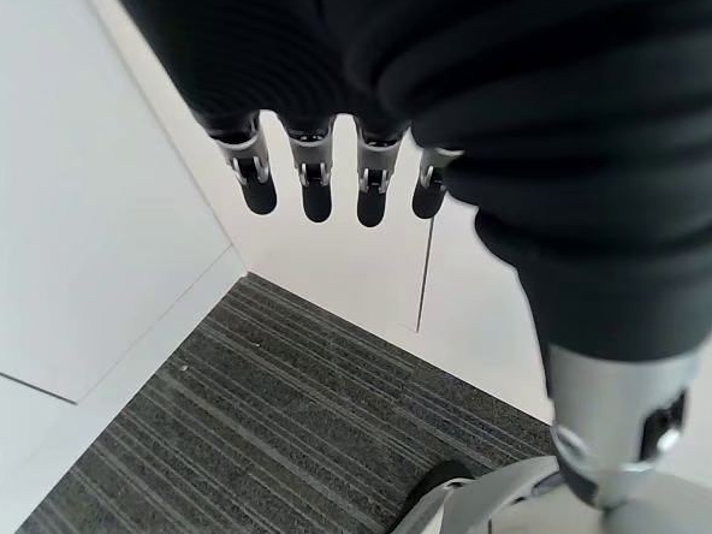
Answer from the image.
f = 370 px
camera-to-spot at pixel 291,505 distance: 57 cm
depth of the spot at pixel 178,445: 64 cm
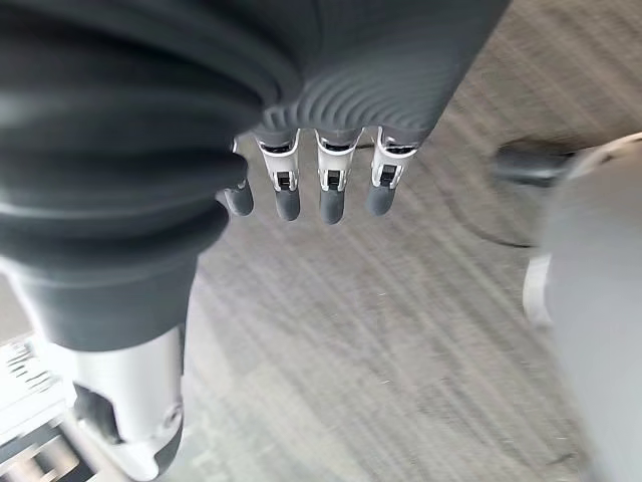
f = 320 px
camera-to-spot at pixel 132,459 distance: 7 cm
depth of the spot at pixel 399,88: 8 cm
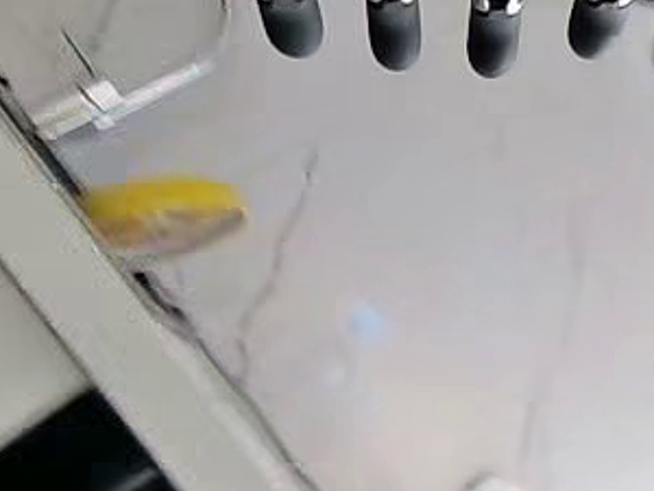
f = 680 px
camera-to-spot at pixel 136,398 distance: 39 cm
depth of the spot at pixel 125,363: 39 cm
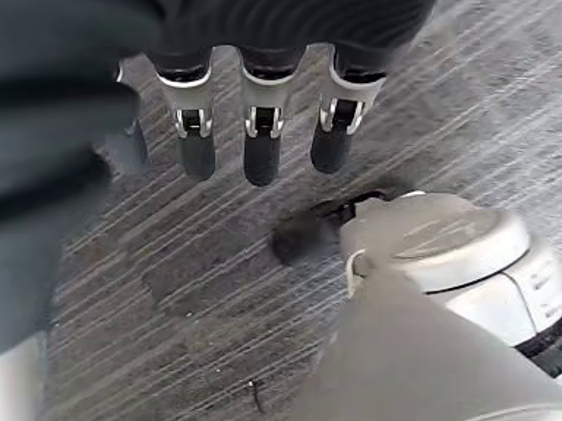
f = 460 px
camera-to-spot at pixel 198,334 distance: 64 cm
depth of the spot at pixel 34,230: 6 cm
